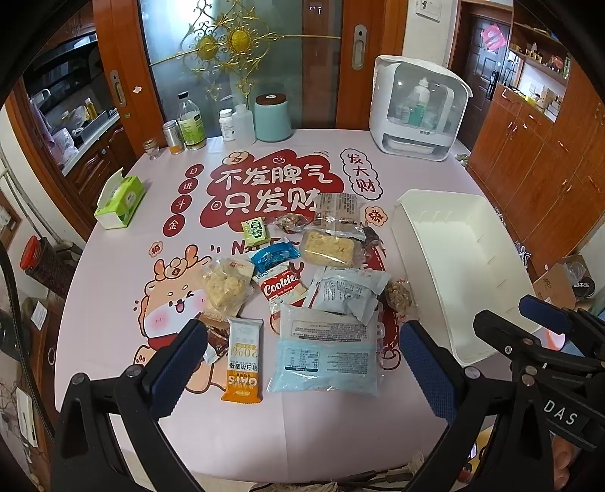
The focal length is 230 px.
> Work out whether the blue wrapped biscuit at <274, 257> or the orange-and-white oat bar at <243, 363> is the more distant one.
the blue wrapped biscuit
> Work out whether the white domed cabinet at <419, 110> or the green tissue box at <120, 200> is the more distant one.
the white domed cabinet
> Work out whether the mint-green canister at <271, 117> or the grey-white sachet at <345, 288> is the more distant one.
the mint-green canister
